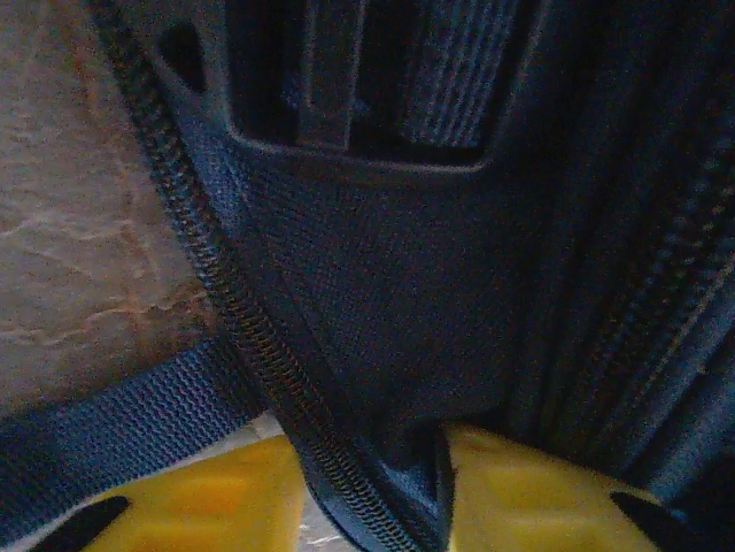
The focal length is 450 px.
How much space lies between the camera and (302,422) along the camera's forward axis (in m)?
0.080

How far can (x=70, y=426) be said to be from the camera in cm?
7.6

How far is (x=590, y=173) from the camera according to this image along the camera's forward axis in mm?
67

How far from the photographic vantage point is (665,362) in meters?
0.065

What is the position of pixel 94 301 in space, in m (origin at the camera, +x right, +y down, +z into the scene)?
(-0.043, 0.004, 0.073)

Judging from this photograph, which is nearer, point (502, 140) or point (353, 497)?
point (502, 140)

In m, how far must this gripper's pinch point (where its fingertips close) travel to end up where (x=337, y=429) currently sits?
0.015

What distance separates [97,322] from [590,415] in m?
0.083

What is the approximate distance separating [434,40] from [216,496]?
0.073 metres

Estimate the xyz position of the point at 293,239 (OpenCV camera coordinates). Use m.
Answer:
(-0.011, -0.006, 0.071)

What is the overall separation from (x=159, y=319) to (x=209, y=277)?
0.018 meters

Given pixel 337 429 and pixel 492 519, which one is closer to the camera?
pixel 492 519

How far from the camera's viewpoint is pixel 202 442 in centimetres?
8.7

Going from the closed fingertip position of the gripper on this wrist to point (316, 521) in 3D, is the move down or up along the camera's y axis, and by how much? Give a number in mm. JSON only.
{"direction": "down", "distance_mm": 32}

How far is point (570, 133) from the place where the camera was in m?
0.068

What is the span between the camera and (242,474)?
0.233 feet

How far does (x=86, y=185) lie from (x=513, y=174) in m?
0.064

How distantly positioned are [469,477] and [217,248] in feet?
0.169

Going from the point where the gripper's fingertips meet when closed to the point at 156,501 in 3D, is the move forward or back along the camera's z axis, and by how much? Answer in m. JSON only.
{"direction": "back", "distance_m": 0.030}

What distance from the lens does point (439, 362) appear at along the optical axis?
0.080 m

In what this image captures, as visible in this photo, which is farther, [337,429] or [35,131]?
[337,429]

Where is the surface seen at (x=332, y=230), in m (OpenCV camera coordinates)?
(-0.005, -0.007, 0.070)

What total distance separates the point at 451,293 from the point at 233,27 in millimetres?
50

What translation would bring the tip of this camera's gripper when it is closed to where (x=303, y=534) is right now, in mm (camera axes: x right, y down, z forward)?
(-17, 36, 29)

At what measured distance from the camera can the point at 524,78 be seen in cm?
6.1
